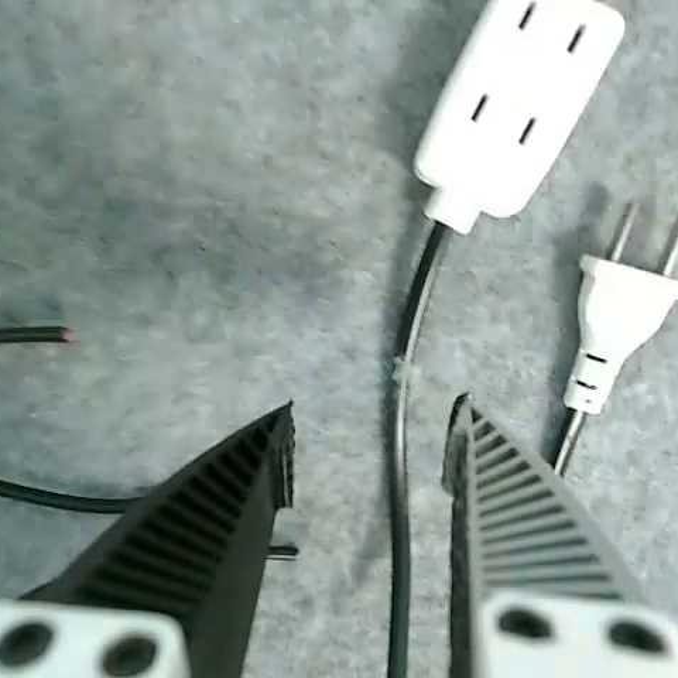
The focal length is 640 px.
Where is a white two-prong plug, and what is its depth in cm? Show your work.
Position in the image: (626, 302)
Endpoints: (584, 279), (655, 332)
Apparent size = sqrt((655 - 584)^2 + (332 - 279)^2) = 89 px
Real size: about 2.3 cm
Depth = focal length * real size / apparent size = 640 * 2.3 / 89 = 16.5 cm
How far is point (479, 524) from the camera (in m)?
0.095
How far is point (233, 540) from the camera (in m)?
0.098
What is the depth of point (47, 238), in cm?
22.7
